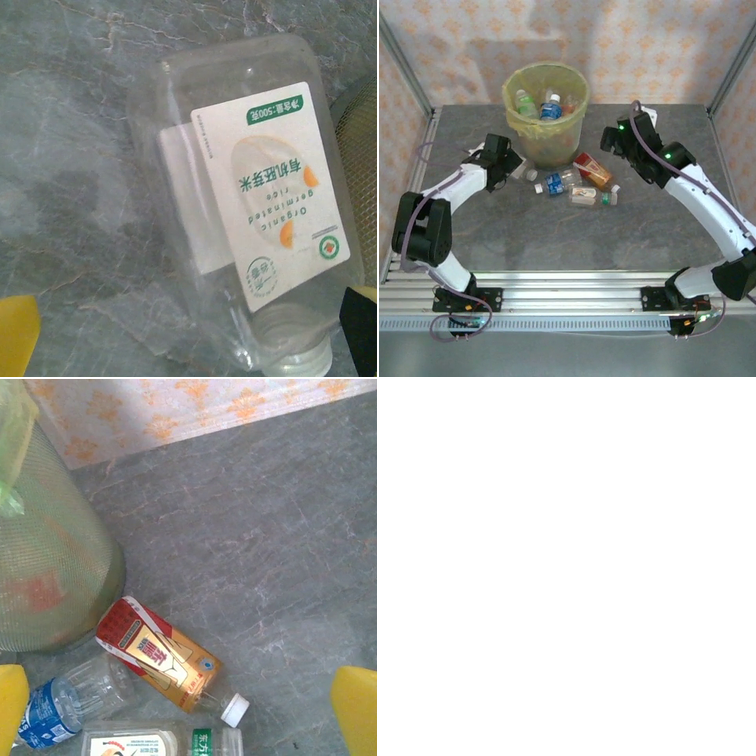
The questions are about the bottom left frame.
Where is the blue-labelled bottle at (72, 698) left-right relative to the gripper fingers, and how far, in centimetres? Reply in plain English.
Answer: The left/right gap between the gripper fingers and the blue-labelled bottle at (72, 698) measures 11.6 centimetres left.
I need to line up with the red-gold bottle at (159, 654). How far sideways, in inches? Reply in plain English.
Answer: To line the gripper up with the red-gold bottle at (159, 654), it needs to move 0.8 inches left.
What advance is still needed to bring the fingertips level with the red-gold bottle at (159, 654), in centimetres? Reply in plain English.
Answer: To be level with the red-gold bottle at (159, 654), the gripper must still advance 18.0 centimetres.
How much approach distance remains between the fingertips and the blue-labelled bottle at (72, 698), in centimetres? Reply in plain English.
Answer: The approach depth from the fingertips to the blue-labelled bottle at (72, 698) is about 16.7 centimetres.
